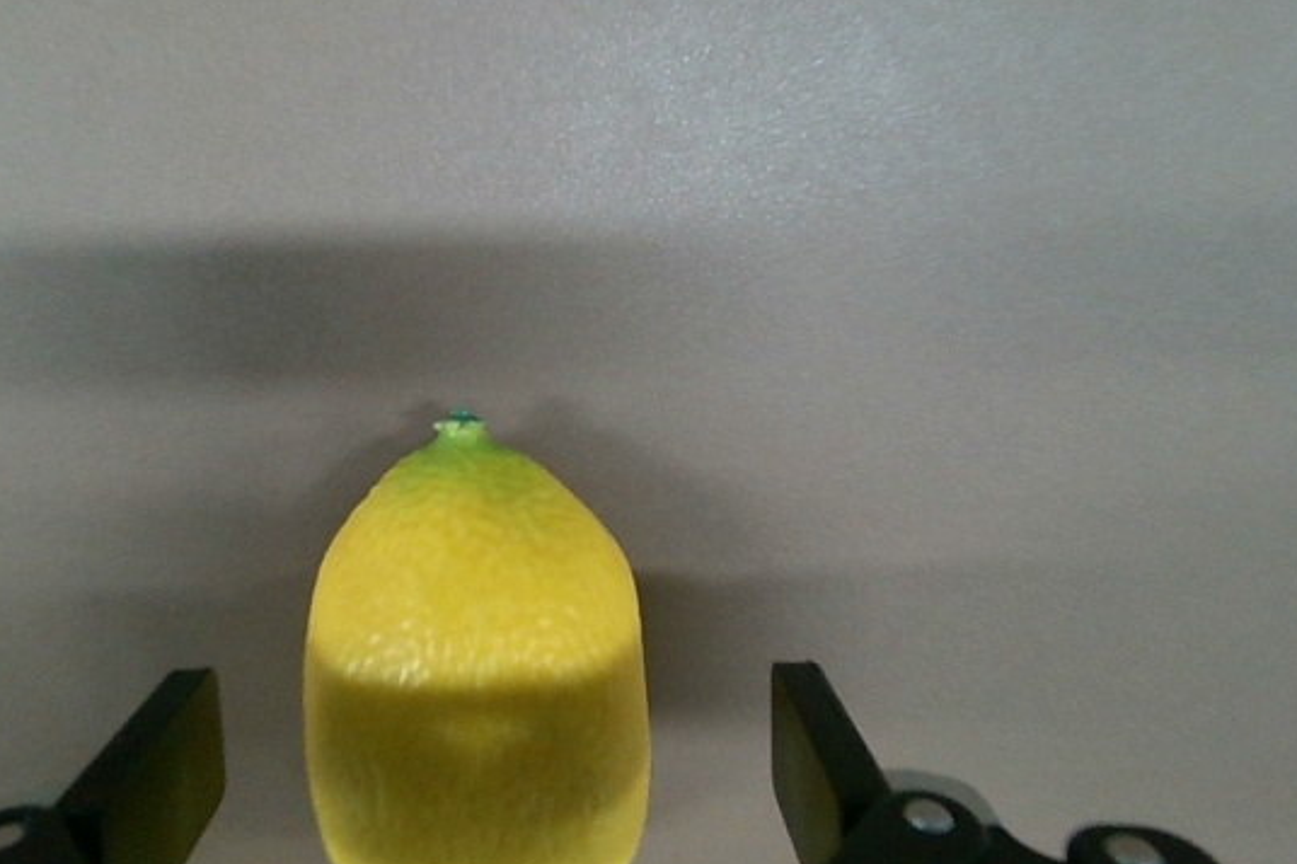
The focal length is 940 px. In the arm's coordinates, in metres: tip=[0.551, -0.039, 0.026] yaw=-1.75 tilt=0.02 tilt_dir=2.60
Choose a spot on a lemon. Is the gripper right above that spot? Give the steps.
Lemon: pixel (475, 671)
Spot straight below the gripper: (498, 678)
Error right in the picture ≈ -0.002 m
Error up in the picture ≈ 0.014 m
Picture right, in the arm's axes = (cos(yaw), sin(yaw)) = (cos(-1.75), sin(-1.75)) = (-0.178, -0.984)
Picture up, in the arm's axes = (-sin(yaw), cos(yaw)) = (0.984, -0.178)
Move = error right · picture right + error up · picture up = -0.002 · (-0.178, -0.984) + 0.014 · (0.984, -0.178) = (0.014, -0.001) m
Goal = tip + move = (0.551, -0.039) + (0.014, -0.001) = (0.565, -0.040) m
Length of the move = √(0.014² + (-0.001)²) = 0.014 m
Lined up (within 0.02 m)? 0.014 < 0.02, so yes
